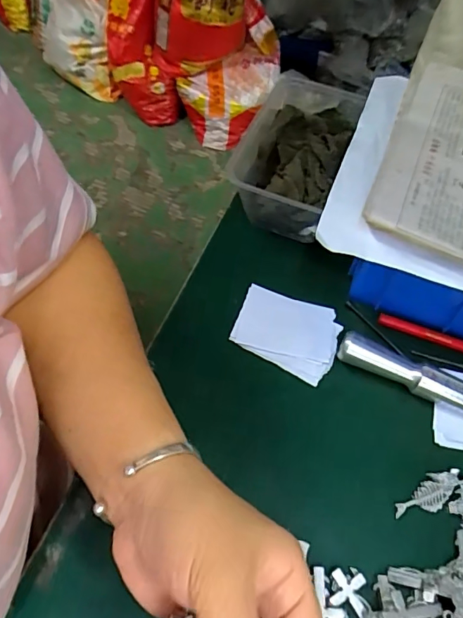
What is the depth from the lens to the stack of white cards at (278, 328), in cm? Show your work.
Edges: (238, 314), (335, 353)
Actual size across the line of sight: about 8.3 cm
Size in the image = sqrt((335 - 238)^2 + (353 - 314)^2) = 105 px
Focal length: about 470 px
Depth = focal length * actual size / size in the image = 470 * 8.3 / 105 = 37.2 cm
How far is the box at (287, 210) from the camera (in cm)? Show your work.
Edges: (314, 81), (260, 227)
Actual size across the line of sight: about 14.2 cm
Size in the image = sqrt((314 - 260)^2 + (227 - 81)^2) = 156 px
Depth = focal length * actual size / size in the image = 470 * 14.2 / 156 = 42.8 cm
